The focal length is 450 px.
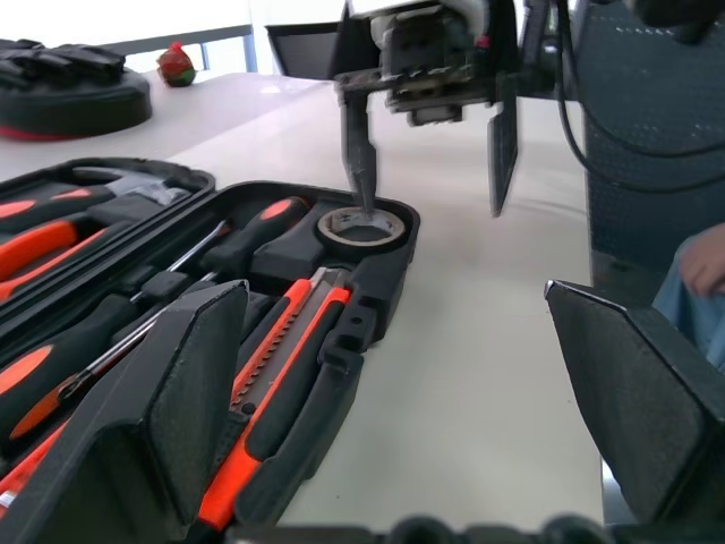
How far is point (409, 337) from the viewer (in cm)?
22.4

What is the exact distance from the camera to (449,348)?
216 millimetres

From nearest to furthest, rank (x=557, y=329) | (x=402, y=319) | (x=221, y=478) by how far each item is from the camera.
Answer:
(x=557, y=329)
(x=221, y=478)
(x=402, y=319)

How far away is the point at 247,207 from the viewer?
12.09 inches

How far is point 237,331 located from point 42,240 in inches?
8.45

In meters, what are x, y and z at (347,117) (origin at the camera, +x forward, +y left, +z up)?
(0.262, 0.009, 0.091)

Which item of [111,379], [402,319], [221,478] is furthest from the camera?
[402,319]

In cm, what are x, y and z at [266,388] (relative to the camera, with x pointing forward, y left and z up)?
(17.3, 3.7, -4.4)

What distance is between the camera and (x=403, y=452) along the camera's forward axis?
16.8 cm

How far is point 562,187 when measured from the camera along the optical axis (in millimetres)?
377

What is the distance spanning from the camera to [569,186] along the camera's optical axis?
1.236ft

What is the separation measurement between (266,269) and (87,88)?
42.2 centimetres

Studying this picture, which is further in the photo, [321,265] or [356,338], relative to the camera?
[321,265]

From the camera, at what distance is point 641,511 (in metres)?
0.07

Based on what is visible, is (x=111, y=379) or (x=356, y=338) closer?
(x=111, y=379)

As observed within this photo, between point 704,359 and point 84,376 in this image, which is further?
point 84,376

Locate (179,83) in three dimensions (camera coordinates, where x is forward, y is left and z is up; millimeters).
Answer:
(736, 299, 312)

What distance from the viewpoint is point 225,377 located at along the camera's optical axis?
0.296ft

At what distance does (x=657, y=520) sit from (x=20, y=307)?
0.769 ft

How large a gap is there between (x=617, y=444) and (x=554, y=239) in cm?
24.8

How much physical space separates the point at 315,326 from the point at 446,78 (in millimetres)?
137

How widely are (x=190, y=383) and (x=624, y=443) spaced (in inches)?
2.81

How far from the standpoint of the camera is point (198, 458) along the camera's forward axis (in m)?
0.07
